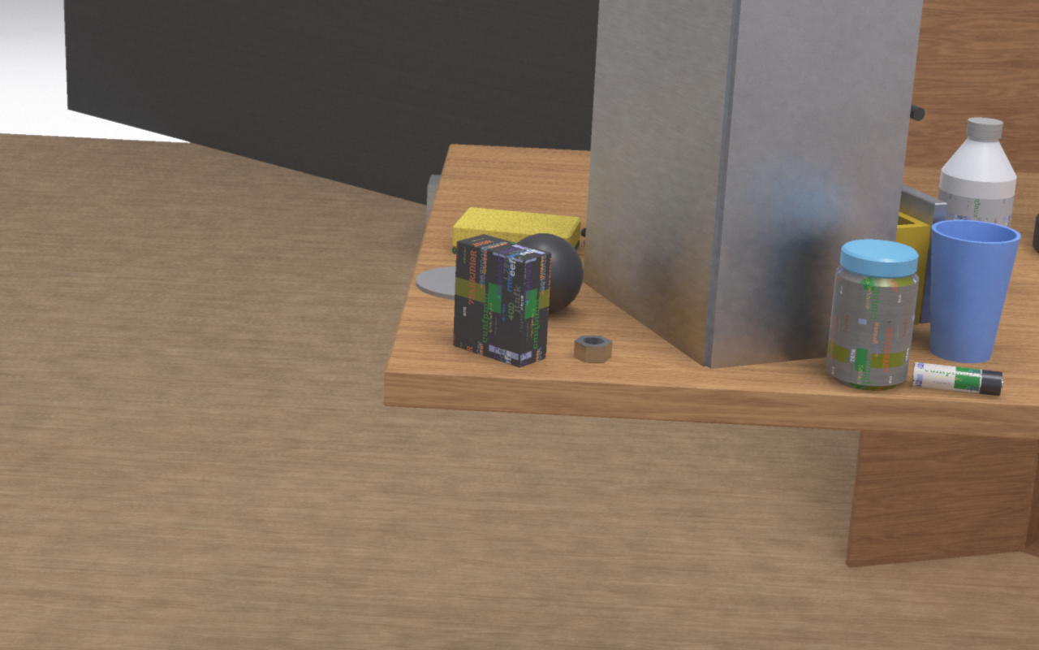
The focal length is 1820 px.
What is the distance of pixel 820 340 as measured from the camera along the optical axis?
142.4cm

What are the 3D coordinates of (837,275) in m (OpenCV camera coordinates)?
(0.237, -0.037, 1.357)

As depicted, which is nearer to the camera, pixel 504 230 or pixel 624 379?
pixel 624 379

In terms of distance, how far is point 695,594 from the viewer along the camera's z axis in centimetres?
309.6

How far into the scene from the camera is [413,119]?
17.845 ft

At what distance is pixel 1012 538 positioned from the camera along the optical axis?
3.300 m

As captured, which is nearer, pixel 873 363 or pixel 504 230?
pixel 873 363

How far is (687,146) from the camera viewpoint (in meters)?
1.391

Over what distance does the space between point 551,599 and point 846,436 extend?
3.355ft

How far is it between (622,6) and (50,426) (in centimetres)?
247.3

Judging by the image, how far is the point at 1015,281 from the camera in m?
1.658

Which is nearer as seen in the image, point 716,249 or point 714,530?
point 716,249

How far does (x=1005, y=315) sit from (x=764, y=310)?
0.919 feet

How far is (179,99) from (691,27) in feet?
16.218

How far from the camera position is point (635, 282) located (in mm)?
1495

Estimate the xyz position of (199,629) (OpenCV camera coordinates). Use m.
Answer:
(-0.510, 0.484, 2.899)

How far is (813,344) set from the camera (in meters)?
1.423
